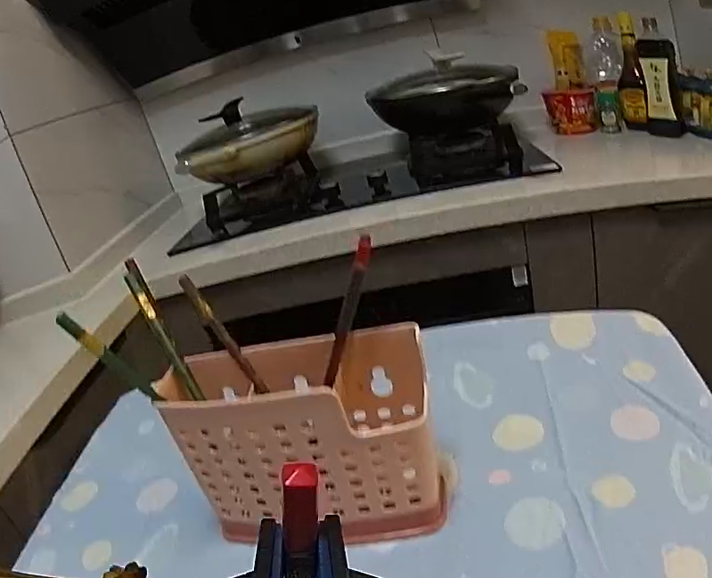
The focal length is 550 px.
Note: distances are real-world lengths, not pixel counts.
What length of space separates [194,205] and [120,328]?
2.237ft

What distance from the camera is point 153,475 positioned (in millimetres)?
516

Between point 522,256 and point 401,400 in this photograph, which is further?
point 522,256

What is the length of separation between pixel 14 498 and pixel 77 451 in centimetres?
14.7

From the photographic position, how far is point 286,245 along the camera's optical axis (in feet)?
3.010

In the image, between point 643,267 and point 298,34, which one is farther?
point 298,34

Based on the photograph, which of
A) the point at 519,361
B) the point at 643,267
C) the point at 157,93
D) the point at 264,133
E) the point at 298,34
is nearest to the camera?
the point at 519,361

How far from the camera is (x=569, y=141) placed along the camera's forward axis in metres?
1.149

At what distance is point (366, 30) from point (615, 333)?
1.046 meters

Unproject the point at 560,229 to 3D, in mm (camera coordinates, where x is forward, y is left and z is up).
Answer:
(877, -340, 109)

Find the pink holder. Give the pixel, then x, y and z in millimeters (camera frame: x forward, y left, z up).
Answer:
(299, 444), at (351, 36, -102)

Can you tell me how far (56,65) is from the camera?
1.033 meters

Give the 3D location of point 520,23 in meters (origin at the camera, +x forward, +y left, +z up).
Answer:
(1.254, -0.423, 0.692)

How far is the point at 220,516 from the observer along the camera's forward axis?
40.8 centimetres

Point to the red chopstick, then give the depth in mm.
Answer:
(299, 516), 103 mm

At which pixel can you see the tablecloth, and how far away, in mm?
(611, 516), 350 mm

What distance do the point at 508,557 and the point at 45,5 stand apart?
129.5 cm

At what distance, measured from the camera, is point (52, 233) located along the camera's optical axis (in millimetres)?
941

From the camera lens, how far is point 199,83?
4.492 ft

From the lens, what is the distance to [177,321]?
100.2 centimetres
